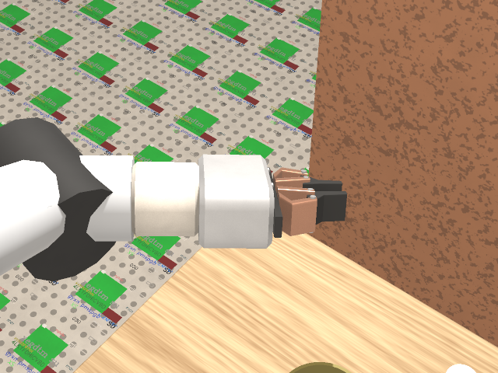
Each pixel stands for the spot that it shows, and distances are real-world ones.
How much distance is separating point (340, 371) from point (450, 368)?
0.10 meters

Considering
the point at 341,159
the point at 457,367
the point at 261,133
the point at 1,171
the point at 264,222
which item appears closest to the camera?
the point at 1,171

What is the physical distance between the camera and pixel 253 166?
2.317 feet

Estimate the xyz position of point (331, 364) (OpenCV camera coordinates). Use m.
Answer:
(0.076, 0.163, 0.791)

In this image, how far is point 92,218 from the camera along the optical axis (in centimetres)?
66.7

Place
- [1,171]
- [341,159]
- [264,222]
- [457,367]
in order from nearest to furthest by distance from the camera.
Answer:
1. [1,171]
2. [264,222]
3. [457,367]
4. [341,159]

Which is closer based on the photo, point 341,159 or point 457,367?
point 457,367

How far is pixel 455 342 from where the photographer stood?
0.92m

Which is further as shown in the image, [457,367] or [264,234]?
[457,367]

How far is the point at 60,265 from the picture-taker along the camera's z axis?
2.227ft

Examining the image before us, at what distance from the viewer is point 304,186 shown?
0.72 metres

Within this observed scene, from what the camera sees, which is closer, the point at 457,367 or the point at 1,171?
the point at 1,171

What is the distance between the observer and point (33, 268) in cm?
66.0

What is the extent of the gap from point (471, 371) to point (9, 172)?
0.45 m

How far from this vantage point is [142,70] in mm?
2626

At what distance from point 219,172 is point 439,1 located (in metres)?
0.33

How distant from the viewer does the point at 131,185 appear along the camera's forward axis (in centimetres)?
67.2

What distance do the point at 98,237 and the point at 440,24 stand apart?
42.7cm

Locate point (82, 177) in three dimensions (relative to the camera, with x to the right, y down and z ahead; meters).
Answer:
(-0.126, -0.007, 0.658)

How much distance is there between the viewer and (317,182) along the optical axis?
718 mm

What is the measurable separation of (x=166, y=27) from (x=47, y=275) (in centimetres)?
216.5

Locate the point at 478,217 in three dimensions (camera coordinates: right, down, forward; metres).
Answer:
(0.271, 0.036, 1.026)

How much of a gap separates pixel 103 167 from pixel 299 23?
2.18 meters
